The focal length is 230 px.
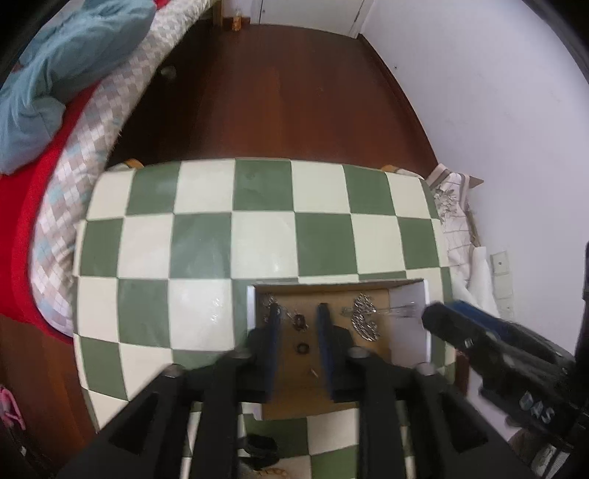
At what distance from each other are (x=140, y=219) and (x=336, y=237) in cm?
25.1

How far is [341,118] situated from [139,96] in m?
0.883

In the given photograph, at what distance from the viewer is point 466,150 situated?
69.6 cm

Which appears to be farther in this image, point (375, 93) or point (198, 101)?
point (375, 93)

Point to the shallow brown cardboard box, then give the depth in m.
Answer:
[409,286], 0.233 m

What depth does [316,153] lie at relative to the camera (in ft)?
2.804

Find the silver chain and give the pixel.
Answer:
(363, 321)

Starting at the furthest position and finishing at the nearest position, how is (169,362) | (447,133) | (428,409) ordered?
1. (447,133)
2. (169,362)
3. (428,409)

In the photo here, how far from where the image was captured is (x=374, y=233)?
291 mm

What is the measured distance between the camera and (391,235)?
0.296 m

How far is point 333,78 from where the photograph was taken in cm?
103.2

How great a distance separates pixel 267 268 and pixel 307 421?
19.6 cm

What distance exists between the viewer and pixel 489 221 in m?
0.627

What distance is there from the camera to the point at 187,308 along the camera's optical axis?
0.735 feet

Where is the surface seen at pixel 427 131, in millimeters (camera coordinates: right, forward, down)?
(687, 917, -619)

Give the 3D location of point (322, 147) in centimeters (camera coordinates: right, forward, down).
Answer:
(10.8, 86.9, -42.7)

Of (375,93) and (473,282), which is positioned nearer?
(473,282)

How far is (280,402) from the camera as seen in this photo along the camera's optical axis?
0.187 meters

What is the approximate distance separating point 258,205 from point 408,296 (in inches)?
8.20
